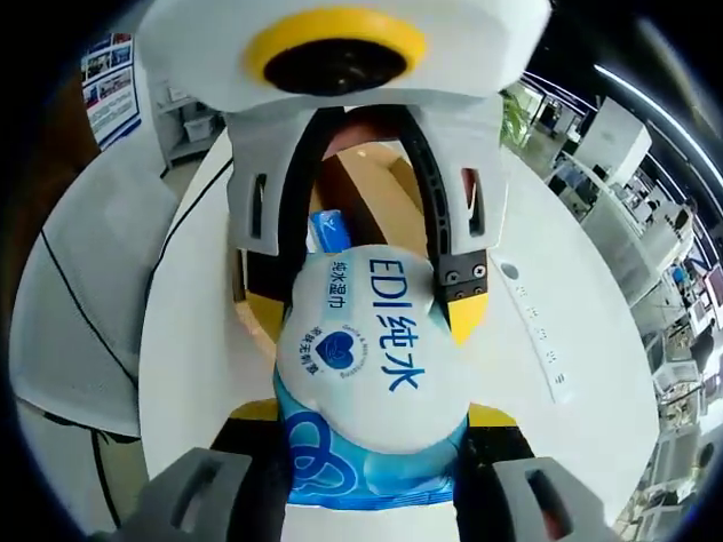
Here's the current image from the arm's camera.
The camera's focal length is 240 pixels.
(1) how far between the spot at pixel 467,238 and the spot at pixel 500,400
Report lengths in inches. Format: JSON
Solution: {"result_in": 10.7}
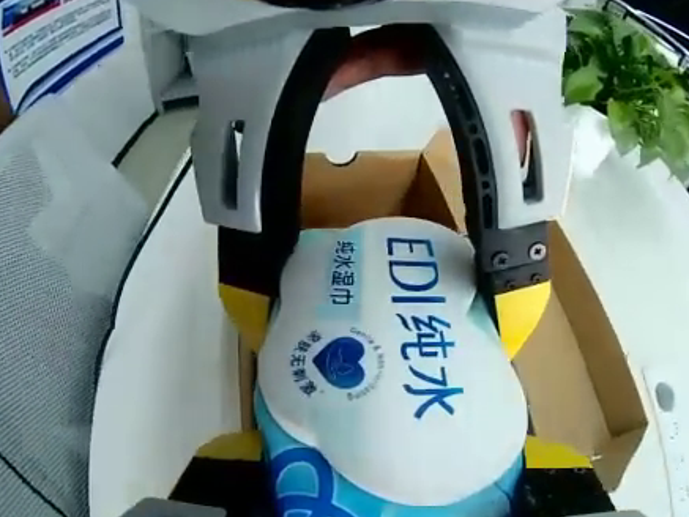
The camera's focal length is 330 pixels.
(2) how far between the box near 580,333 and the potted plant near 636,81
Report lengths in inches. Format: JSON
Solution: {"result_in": 15.7}
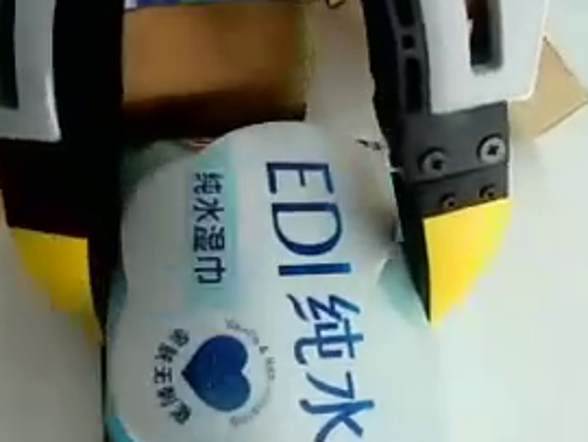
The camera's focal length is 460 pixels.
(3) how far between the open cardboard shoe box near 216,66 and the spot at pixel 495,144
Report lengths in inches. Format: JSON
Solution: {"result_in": 3.4}
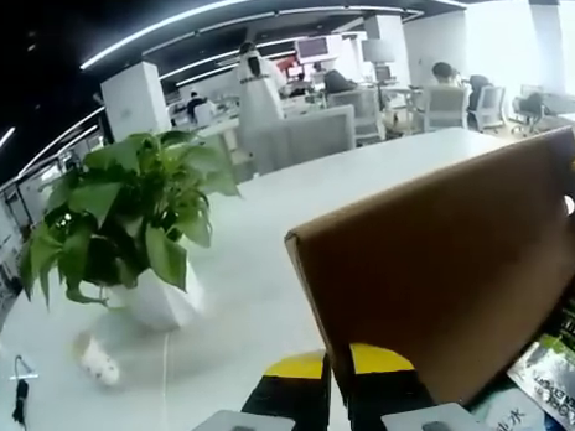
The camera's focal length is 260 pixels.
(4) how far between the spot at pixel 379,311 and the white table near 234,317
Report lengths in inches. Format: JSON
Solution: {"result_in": 12.8}
